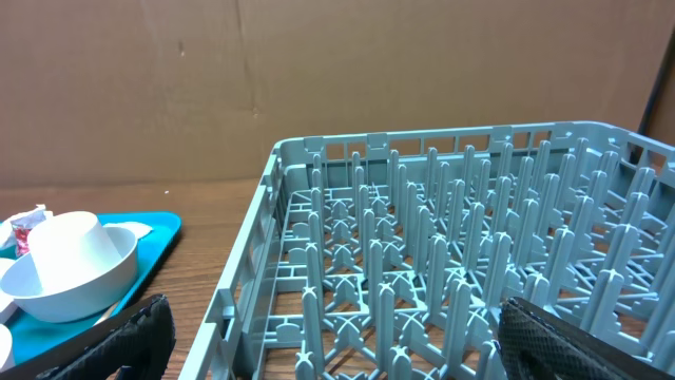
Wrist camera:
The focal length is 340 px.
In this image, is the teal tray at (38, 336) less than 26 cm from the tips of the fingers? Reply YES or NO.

NO

